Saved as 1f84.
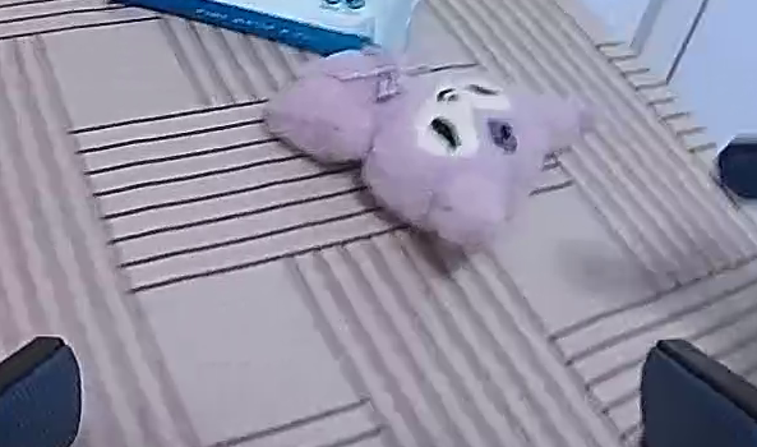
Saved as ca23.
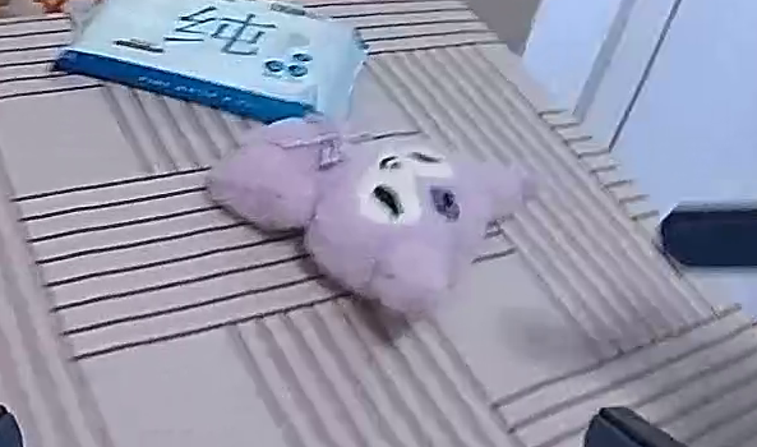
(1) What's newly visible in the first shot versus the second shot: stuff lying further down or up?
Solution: Down.
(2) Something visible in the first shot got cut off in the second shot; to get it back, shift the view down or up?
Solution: Down.
